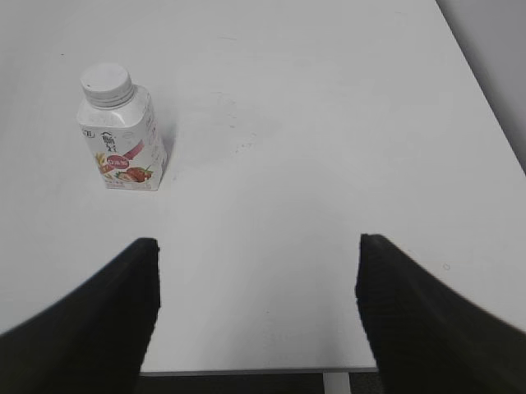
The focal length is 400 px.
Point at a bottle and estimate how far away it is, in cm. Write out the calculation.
Position in the image: (124, 144)
Endpoints: (101, 64), (136, 189)
Apparent size = sqrt((136 - 101)**2 + (189 - 64)**2) = 130 px
Real size ~ 12.6 cm
Depth = focal length * real size / apparent size = 400 * 12.6 / 130 = 38.8 cm
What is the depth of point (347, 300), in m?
0.352
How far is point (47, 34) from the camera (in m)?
0.575
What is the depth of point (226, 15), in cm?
61.2
